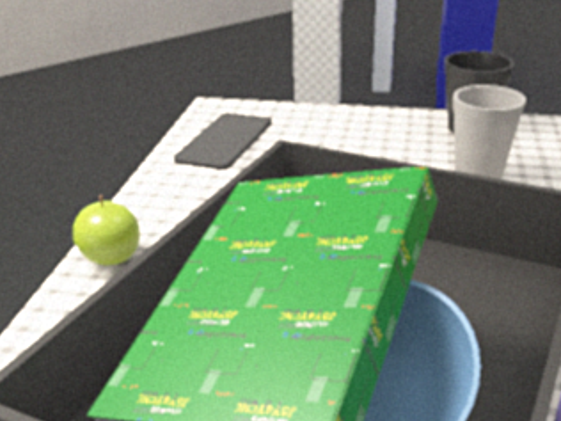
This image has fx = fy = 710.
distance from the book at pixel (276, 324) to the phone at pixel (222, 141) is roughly 49.5 cm
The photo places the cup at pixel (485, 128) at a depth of 71.6 cm.
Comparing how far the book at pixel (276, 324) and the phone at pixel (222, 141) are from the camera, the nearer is the book.
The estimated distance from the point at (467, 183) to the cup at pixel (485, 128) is 11.5 cm.
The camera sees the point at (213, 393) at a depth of 37.5 cm.
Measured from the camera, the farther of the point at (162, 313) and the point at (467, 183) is the point at (467, 183).
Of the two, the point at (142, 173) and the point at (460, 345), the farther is the point at (142, 173).
